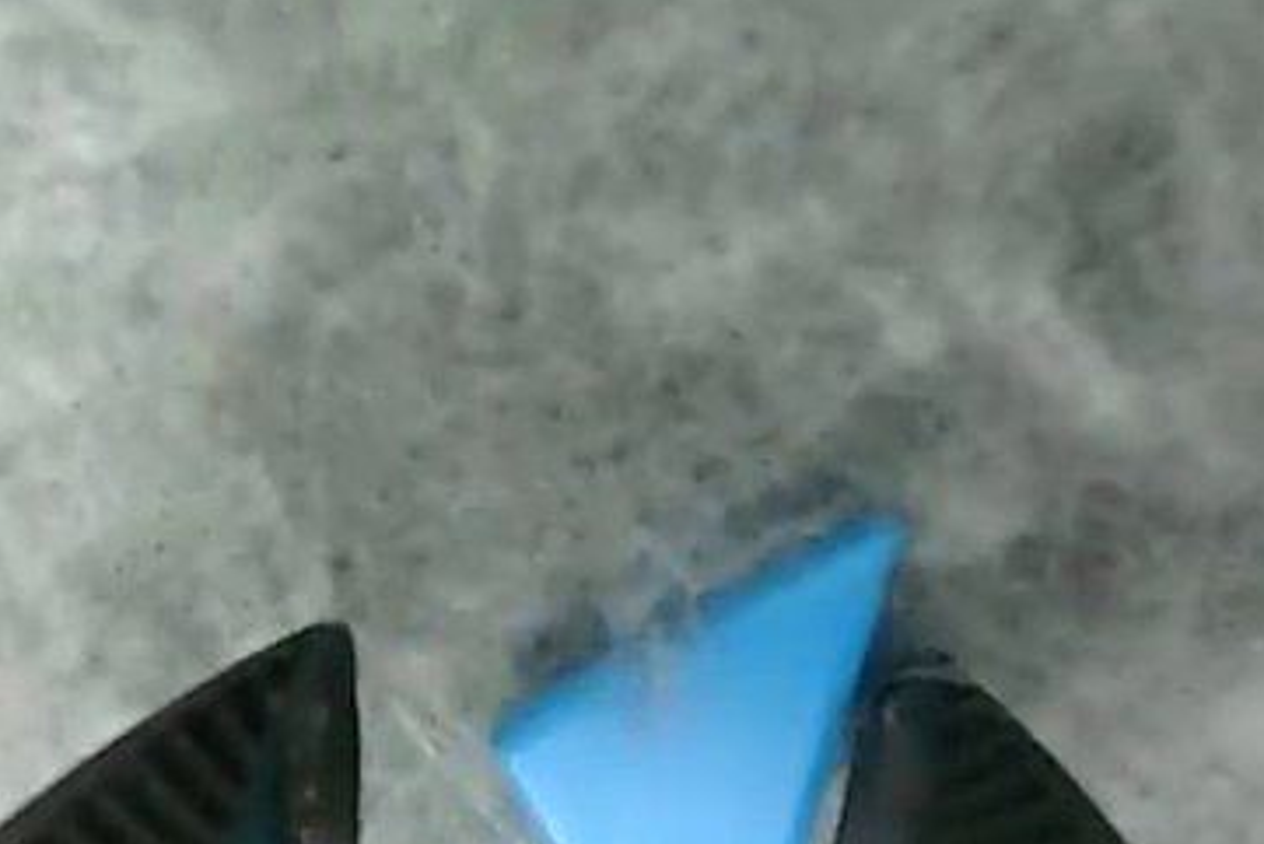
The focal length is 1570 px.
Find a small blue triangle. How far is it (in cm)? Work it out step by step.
Pixel: (698, 775)
Endpoints: (501, 716), (815, 814)
Size in pixels = sqrt((815 - 501)^2 + (814 - 716)^2) = 329 px
Real size ≈ 2.5 cm
Depth = focal length * real size / size in pixels = 1570 * 2.5 / 329 = 11.9 cm
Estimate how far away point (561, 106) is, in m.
0.114
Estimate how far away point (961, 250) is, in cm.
11.1
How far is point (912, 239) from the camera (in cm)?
11.2
